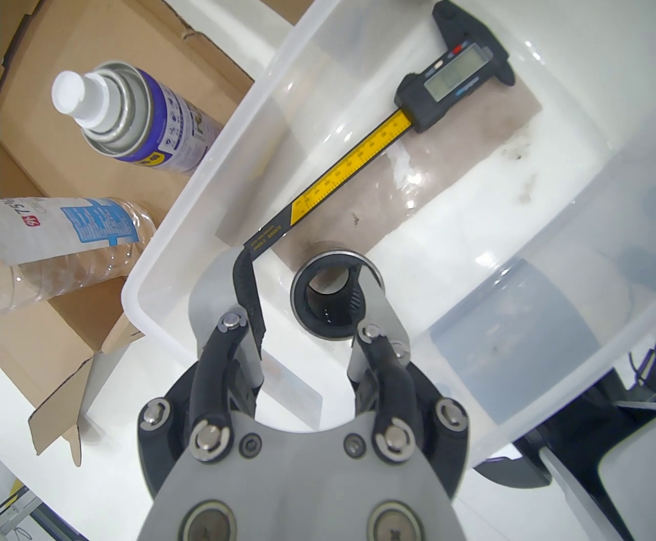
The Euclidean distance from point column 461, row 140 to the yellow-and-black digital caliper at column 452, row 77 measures 0.041 m.
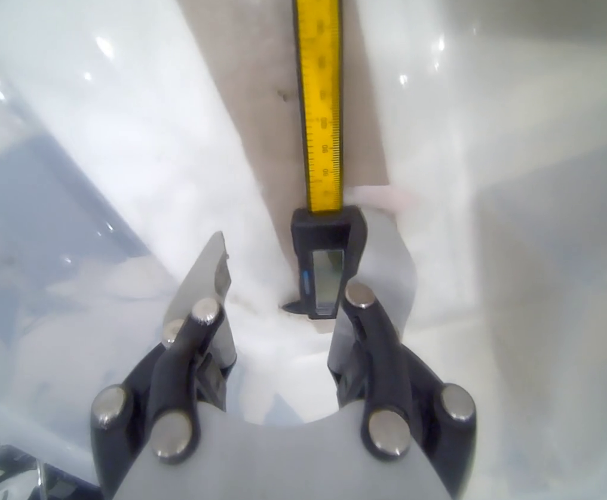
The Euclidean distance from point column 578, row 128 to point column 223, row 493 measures 0.175 m.
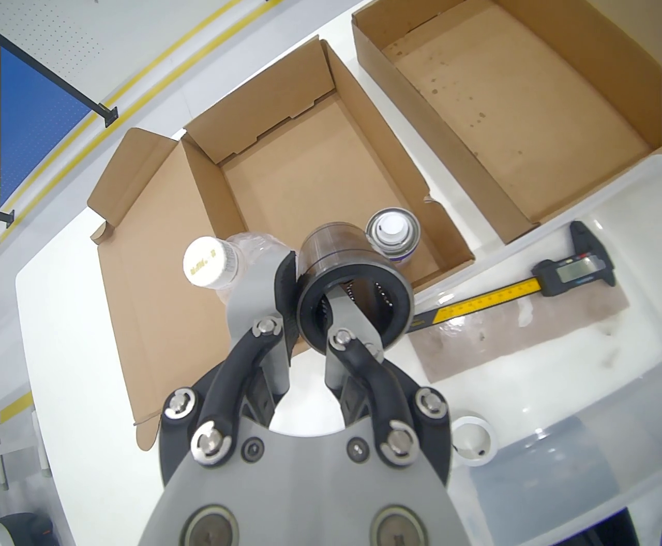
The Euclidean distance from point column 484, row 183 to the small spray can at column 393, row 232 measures 0.129 m.
